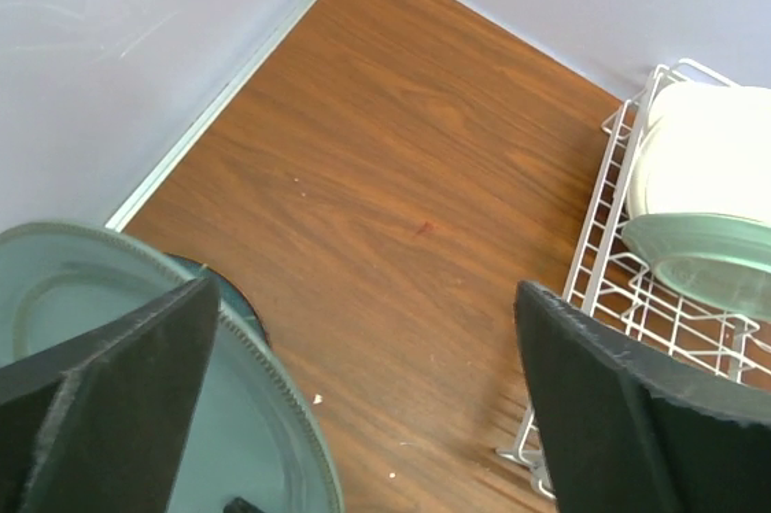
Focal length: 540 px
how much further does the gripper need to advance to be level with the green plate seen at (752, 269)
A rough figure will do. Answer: Close to 13cm.
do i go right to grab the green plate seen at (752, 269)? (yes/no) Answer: Yes
